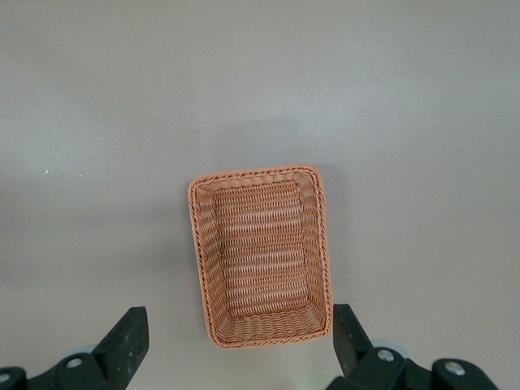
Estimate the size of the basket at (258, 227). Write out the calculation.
True size: about 33.0 cm
Opposite edges: (253, 170), (271, 344)
Size in pixels = sqrt((271 - 253)^2 + (344 - 170)^2) = 175 px
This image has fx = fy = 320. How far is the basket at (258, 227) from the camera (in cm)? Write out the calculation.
Distance = focal length * true size / size in pixels = 320 * 33.0 / 175 = 60.3 cm
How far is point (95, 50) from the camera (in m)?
0.593
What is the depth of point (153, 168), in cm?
62.3
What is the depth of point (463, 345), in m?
0.664
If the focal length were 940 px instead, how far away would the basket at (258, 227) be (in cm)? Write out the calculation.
Distance = focal length * true size / size in pixels = 940 * 33.0 / 175 = 177.3 cm
